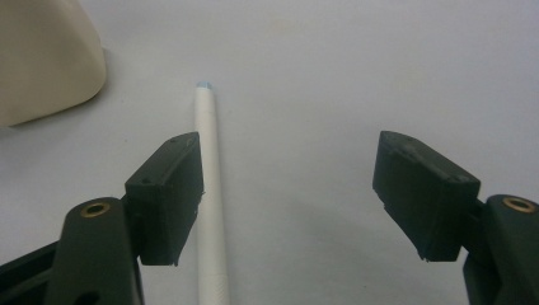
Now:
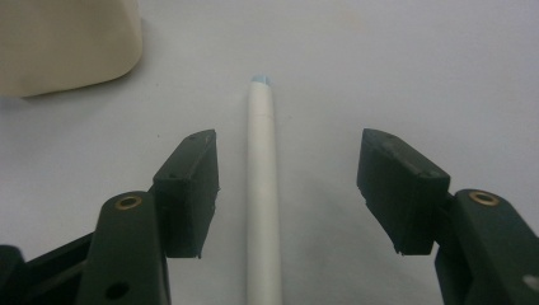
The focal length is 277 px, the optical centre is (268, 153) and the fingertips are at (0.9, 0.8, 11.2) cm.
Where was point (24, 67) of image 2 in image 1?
[10, 100]
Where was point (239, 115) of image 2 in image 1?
[188, 118]
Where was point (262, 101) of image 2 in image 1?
[205, 103]
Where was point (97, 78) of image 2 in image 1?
[71, 101]
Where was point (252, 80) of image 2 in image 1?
[196, 86]
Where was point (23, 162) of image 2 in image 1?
[17, 176]
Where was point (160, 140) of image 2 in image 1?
[128, 147]
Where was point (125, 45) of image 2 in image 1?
[90, 72]
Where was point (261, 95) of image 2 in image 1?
[204, 99]
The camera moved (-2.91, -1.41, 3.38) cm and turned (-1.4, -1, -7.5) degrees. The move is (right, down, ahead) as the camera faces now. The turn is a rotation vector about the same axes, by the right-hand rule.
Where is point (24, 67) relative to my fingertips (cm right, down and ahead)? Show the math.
In image 1: (10, 100)
Lens distortion: small
Corrected for the turn = (10, 100) rotated by (1.4, 1, 7.5) degrees = (27, 61)
Parallax in y = 61 - 67 = -6 px, too small to triangulate
Estimated depth ≈ 12.8 cm
Right of the camera = (x - centre x) * depth / focal length = (24 - 268) * 12.8 / 277 = -11.3 cm
Down from the camera = (y - centre y) * depth / focal length = (67 - 153) * 12.8 / 277 = -4.0 cm
Offset = (right, down, depth) - fingertips = (-11.3, -4.0, 12.8) - (0.9, 0.8, 11.2) = (-12.2, -4.8, 1.6) cm
Would closing now pinch that exact spot? no
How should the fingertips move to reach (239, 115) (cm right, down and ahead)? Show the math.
In image 1: (188, 118)
Lens distortion: small
Corrected for the turn = (188, 118) rotated by (1.4, 1, 7.5) degrees = (199, 101)
Parallax in x = 199 - 239 = -40 px
Pixels from centre = 199 - 268 = -69 px
Depth = (focal length * move right - pixels from centre * move ahead) / parallax = (277 * (-2.91) - (-69) * 3.38) / (-40) = (-806.07 - (-233.22)) / (-40) = -572.85 / (-40) = 14.3 cm
Right of the camera = (x - centre x) * depth / focal length = (239 - 268) * 14.3 / 277 = -1.5 cm
Down from the camera = (y - centre y) * depth / focal length = (115 - 153) * 14.3 / 277 = -2.0 cm
Offset = (right, down, depth) - fingertips = (-1.5, -2.0, 14.3) - (0.9, 0.8, 11.2) = (-2.4, -2.8, 3.1) cm
Would closing now pinch that exact spot? no
